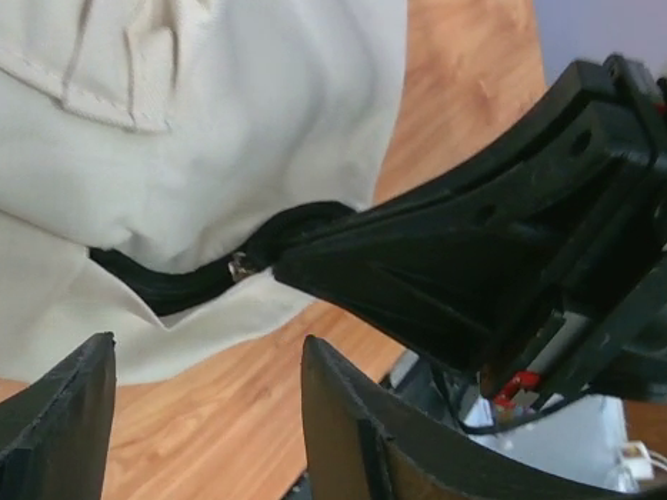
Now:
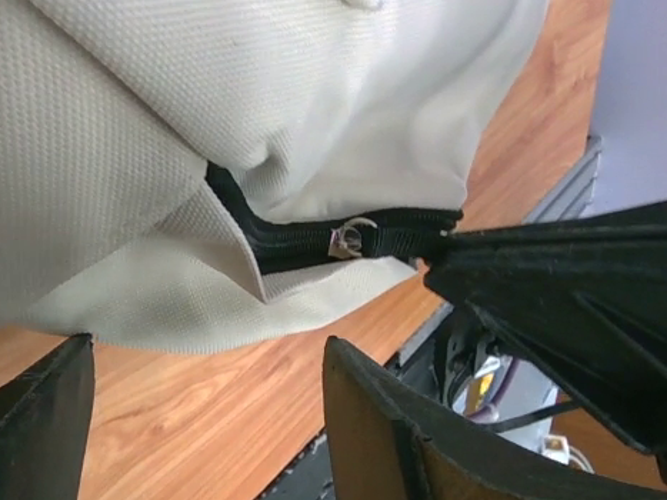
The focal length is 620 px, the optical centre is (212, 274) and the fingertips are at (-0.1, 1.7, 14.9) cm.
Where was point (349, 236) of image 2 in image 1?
[243, 263]
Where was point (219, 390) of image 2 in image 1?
[205, 420]
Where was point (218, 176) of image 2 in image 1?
[102, 253]
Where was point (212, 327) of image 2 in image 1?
[158, 357]
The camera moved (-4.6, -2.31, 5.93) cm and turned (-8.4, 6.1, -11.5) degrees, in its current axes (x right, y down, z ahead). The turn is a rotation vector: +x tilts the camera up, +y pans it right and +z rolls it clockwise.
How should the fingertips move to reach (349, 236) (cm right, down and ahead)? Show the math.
In image 1: (243, 263)
Lens distortion: small
Corrected for the turn = (243, 263) rotated by (8.4, -6.1, 11.5) degrees = (188, 172)
Parallax in x = 188 - 349 = -161 px
Pixels from centre = 188 - 212 = -24 px
Depth = (focal length * move right - pixels from centre * move ahead) / parallax = (620 * (-4.6) - (-24) * 5.93) / (-161) = (-2852 - (-142.32)) / (-161) = -2709.68 / (-161) = 16.8 cm
Right of the camera = (x - centre x) * depth / focal length = (349 - 212) * 16.8 / 620 = 3.7 cm
Down from the camera = (y - centre y) * depth / focal length = (236 - 274) * 16.8 / 620 = -1.0 cm
From the fingertips = (right, down, depth) - fingertips = (3.7, -1.0, 16.8) - (-0.1, 1.7, 14.9) = (3.8, -2.7, 1.9) cm
Would the fingertips close on that exact spot? no
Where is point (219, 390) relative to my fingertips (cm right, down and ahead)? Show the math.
In image 1: (205, 420)
Lens distortion: small
Corrected for the turn = (205, 420) rotated by (8.4, -6.1, 11.5) degrees = (120, 317)
Parallax in x = 120 - 219 = -99 px
Pixels from centre = 120 - 212 = -92 px
Depth = (focal length * move right - pixels from centre * move ahead) / parallax = (620 * (-4.6) - (-92) * 5.93) / (-99) = (-2852 - (-545.56)) / (-99) = -2306.44 / (-99) = 23.3 cm
Right of the camera = (x - centre x) * depth / focal length = (219 - 212) * 23.3 / 620 = 0.3 cm
Down from the camera = (y - centre y) * depth / focal length = (390 - 274) * 23.3 / 620 = 4.4 cm
From the fingertips = (right, down, depth) - fingertips = (0.3, 4.4, 23.3) - (-0.1, 1.7, 14.9) = (0.4, 2.7, 8.4) cm
Would the fingertips close on that exact spot? no
